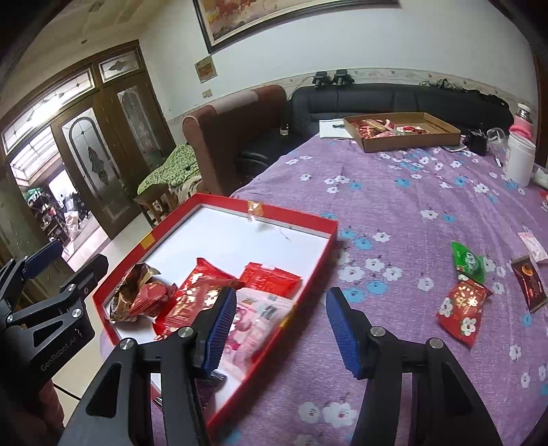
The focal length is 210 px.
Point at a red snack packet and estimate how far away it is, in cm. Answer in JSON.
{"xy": [257, 276], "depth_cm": 21.5}
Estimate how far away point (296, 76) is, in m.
1.47
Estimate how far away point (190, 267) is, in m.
0.26
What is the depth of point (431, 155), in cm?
35.9
